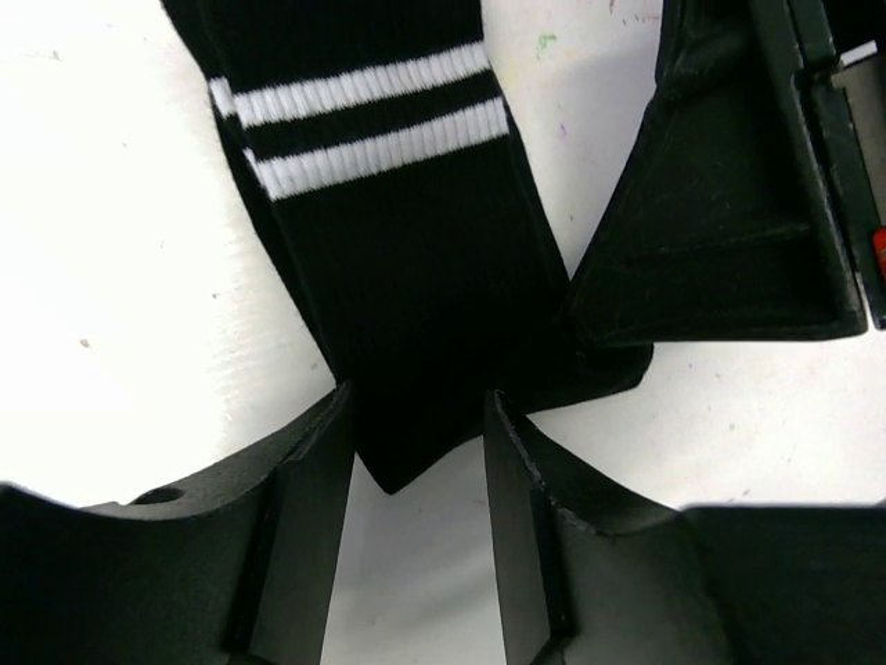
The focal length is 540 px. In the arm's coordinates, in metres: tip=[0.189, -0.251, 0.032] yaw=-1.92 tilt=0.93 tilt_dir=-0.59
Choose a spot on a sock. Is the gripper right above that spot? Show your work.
Sock: pixel (370, 107)
Where the gripper would land: (406, 395)
Error right in the image: about -0.013 m
Error up in the image: about 0.080 m
Image right, in the arm's axes = (cos(yaw), sin(yaw)) = (cos(-1.92), sin(-1.92)) = (-0.342, -0.940)
Image up, in the arm's axes = (-sin(yaw), cos(yaw)) = (0.940, -0.342)
Move = error right * image right + error up * image up = -0.013 * (-0.342, -0.940) + 0.080 * (0.940, -0.342) = (0.080, -0.015) m
Target = tip + move = (0.189, -0.251) + (0.080, -0.015) = (0.269, -0.266) m
Distance to move = sqrt(0.080^2 + (-0.015)^2) = 0.081 m
Lined up (within 0.02 m)? 0.081 >= 0.02, so no
